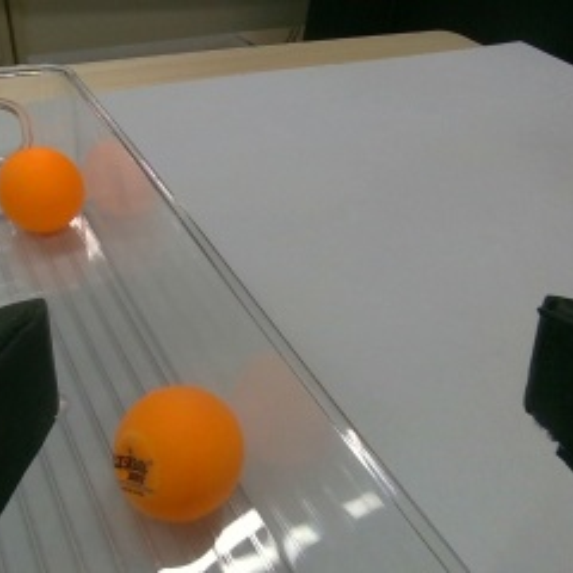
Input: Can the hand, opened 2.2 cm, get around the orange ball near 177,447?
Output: No.
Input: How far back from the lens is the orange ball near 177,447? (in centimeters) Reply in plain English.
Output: Maybe 14.3 cm.
